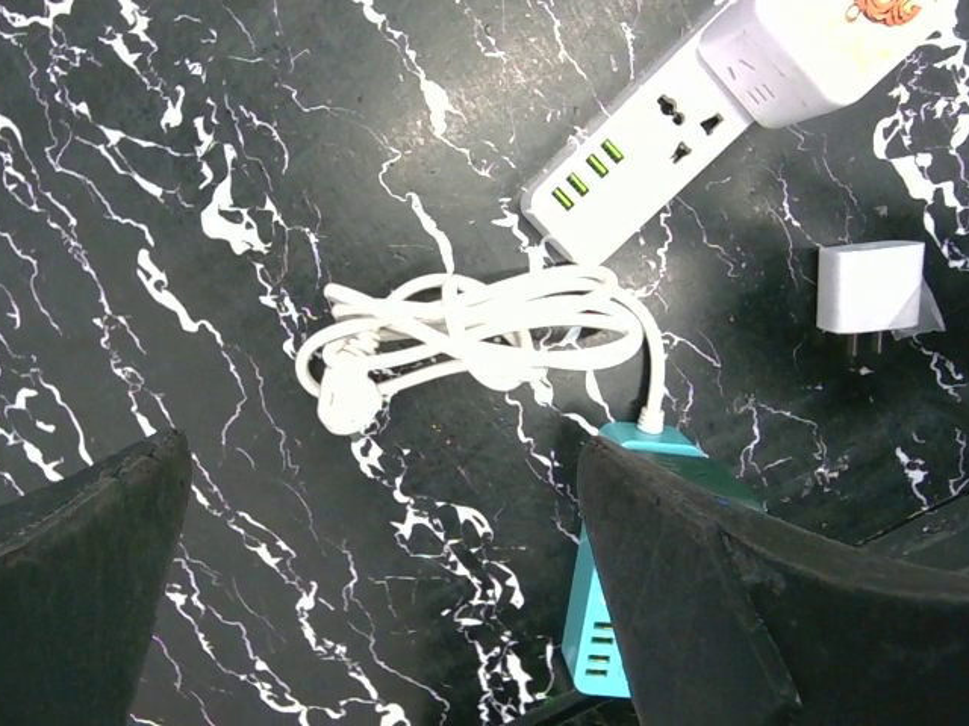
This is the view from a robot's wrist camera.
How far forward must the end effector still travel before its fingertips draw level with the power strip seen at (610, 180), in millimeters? 187
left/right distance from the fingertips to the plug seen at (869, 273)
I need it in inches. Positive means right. 9.4
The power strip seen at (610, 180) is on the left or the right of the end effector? right
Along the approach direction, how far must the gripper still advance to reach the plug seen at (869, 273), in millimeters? 160
